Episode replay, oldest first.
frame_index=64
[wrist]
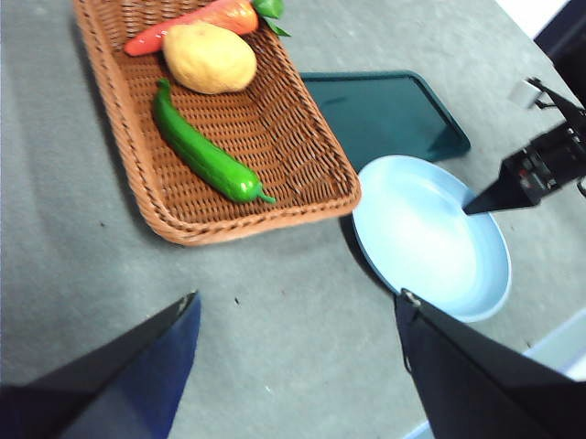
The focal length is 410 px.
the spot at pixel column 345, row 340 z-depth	0.36 m
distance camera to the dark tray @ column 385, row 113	0.56 m
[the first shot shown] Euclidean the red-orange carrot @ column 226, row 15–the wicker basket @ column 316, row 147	0.16 m
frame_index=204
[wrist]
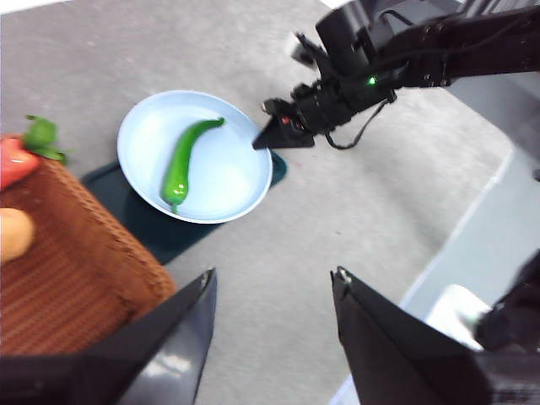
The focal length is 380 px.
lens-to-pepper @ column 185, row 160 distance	0.53 m
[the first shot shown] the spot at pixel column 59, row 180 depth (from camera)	0.34 m
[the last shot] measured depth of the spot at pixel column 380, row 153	0.69 m
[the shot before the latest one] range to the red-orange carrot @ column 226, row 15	0.42 m
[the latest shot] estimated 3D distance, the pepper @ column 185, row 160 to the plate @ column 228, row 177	0.07 m
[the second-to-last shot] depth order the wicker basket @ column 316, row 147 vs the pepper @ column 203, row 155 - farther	The wicker basket
